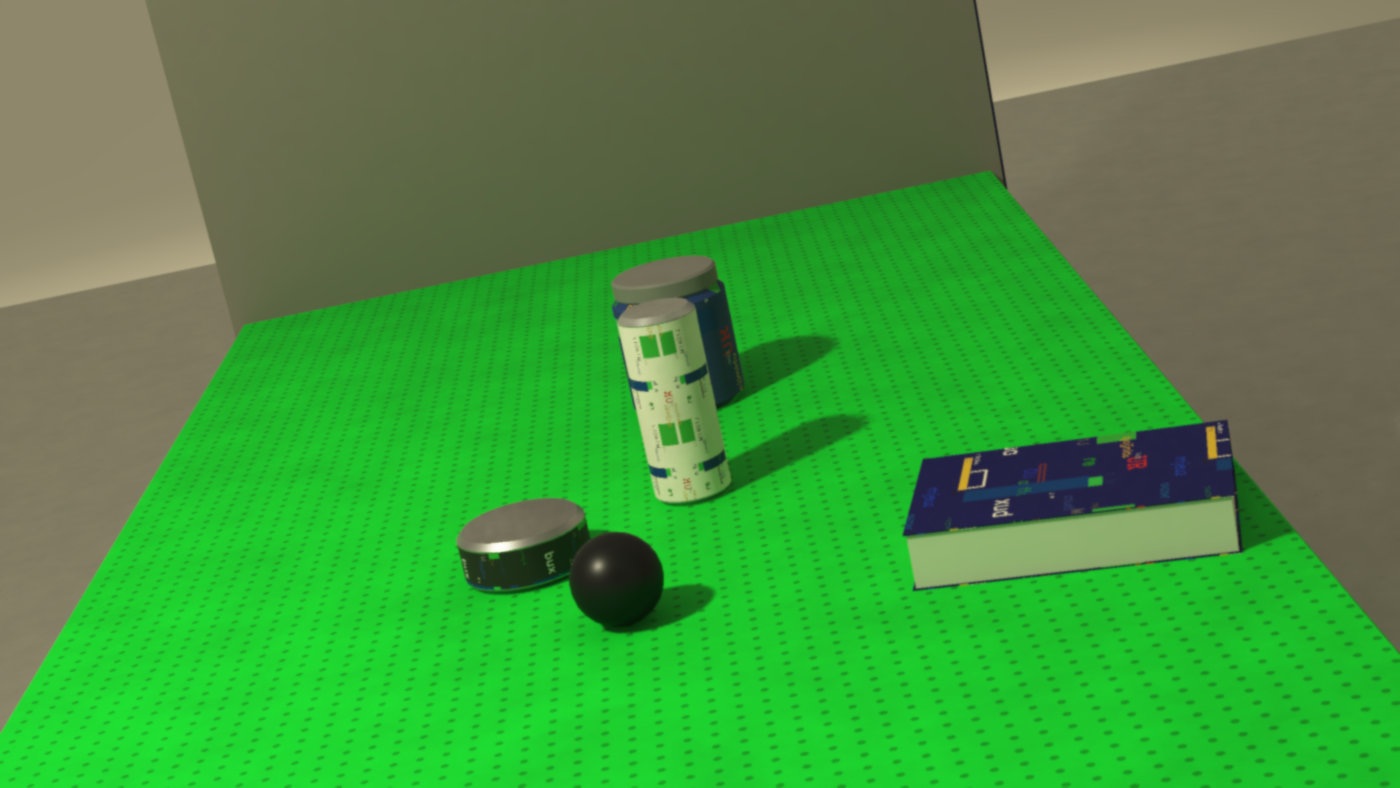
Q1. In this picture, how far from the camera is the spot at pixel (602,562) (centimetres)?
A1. 136 centimeters

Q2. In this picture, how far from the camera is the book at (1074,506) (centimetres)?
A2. 133 centimeters

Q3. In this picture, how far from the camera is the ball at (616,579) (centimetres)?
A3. 136 centimeters

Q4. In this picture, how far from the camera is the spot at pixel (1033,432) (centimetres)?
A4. 158 centimeters

